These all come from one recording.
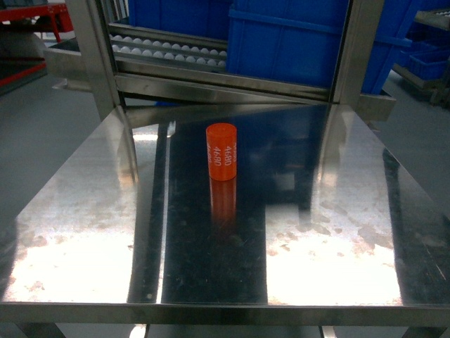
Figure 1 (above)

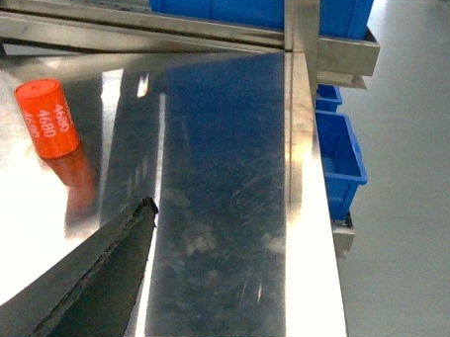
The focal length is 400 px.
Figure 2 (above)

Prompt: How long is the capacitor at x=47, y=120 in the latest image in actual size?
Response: It measures roughly 0.093 m.

